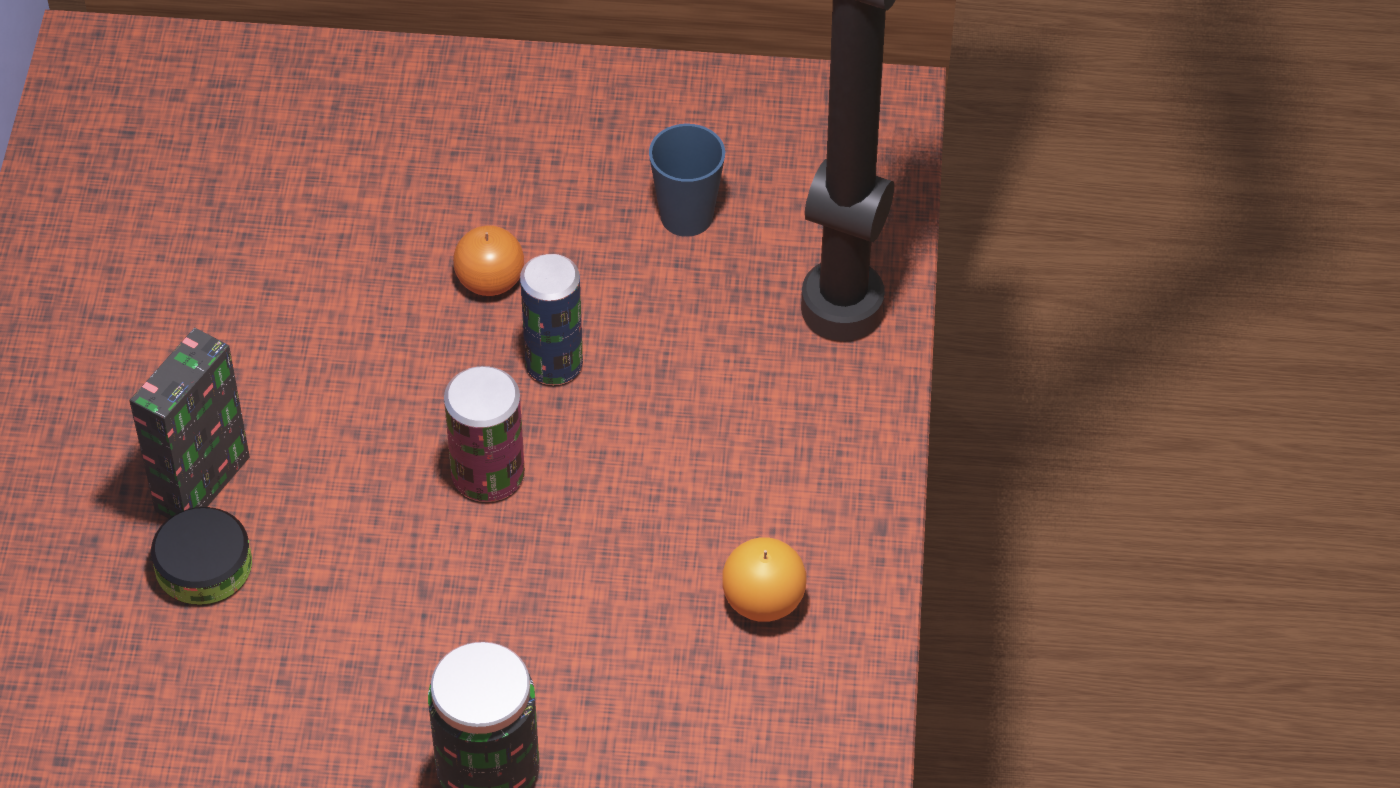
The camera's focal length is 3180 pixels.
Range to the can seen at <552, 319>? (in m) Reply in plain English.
The depth of the can seen at <552, 319> is 2.84 m.
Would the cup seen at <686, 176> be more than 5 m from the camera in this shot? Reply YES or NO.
NO
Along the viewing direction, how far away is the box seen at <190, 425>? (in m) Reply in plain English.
The distance from the camera to the box seen at <190, 425> comes out to 2.74 m.
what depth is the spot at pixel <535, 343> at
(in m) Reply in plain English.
In camera coordinates, the spot at pixel <535, 343> has a depth of 2.87 m.
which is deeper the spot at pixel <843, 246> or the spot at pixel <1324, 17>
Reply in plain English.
Of the spot at pixel <843, 246> and the spot at pixel <1324, 17>, the more distant from the viewpoint is the spot at pixel <1324, 17>.
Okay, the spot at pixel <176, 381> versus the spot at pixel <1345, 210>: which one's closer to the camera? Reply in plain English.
Of the spot at pixel <176, 381> and the spot at pixel <1345, 210>, the camera is closer to the spot at pixel <176, 381>.
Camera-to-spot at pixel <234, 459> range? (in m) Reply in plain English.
From where the picture was taken, the spot at pixel <234, 459> is about 2.84 m away.
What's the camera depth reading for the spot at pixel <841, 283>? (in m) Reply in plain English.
From where the picture was taken, the spot at pixel <841, 283> is about 2.91 m away.
